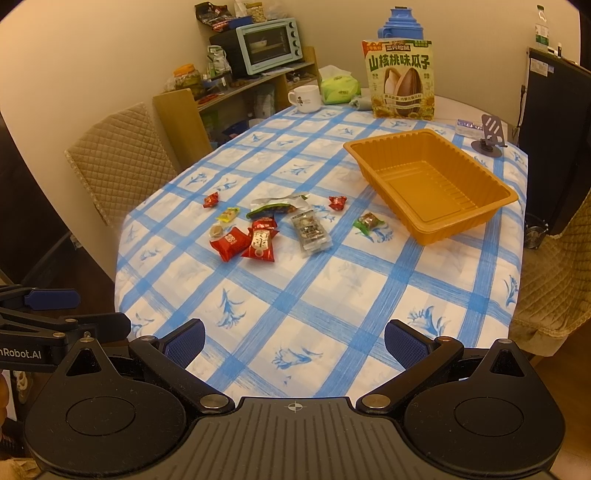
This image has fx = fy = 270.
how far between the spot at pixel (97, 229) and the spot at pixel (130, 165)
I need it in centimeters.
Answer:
43.1 cm
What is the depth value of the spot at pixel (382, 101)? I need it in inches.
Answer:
27.2 in
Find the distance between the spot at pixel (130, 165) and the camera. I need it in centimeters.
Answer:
106.8 cm
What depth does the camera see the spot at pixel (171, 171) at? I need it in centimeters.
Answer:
123.8 cm
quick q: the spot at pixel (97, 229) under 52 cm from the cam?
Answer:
No
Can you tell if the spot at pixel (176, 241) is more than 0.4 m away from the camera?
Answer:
Yes
